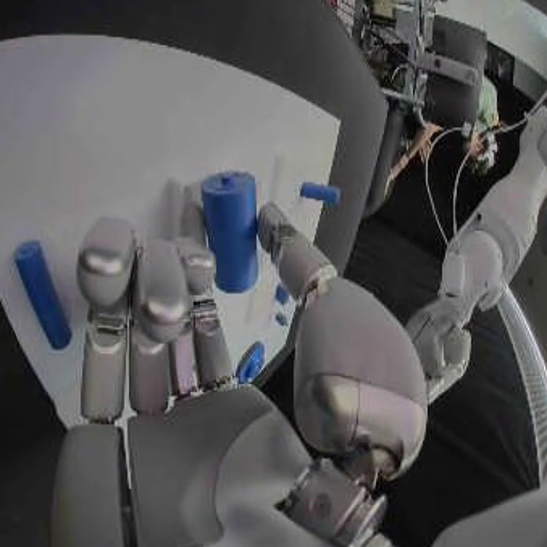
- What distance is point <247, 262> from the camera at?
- The depth is 14.4 centimeters.
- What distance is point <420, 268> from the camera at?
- The depth is 233.7 centimeters.
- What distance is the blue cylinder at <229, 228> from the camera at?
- The depth is 12.6 centimeters.
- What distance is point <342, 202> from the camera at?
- The depth is 45.4 centimeters.
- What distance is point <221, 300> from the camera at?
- The depth is 21.0 centimeters.
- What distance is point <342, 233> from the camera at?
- The depth is 55.6 centimeters.
